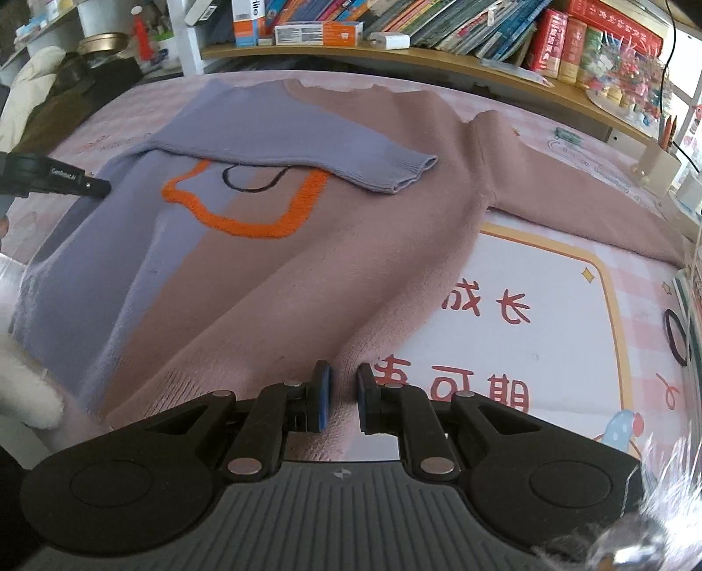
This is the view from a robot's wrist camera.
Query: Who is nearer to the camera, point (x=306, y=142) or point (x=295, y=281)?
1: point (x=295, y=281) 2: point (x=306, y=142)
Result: 1
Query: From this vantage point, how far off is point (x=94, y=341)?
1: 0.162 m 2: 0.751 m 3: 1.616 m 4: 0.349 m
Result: 1
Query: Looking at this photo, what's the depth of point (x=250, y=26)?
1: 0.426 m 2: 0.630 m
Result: 1
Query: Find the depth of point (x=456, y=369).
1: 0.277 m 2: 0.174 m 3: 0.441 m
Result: 2
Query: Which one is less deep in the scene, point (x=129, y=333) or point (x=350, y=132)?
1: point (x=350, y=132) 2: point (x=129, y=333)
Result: 2
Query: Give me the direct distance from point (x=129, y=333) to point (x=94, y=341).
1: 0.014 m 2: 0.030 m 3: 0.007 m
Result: 2
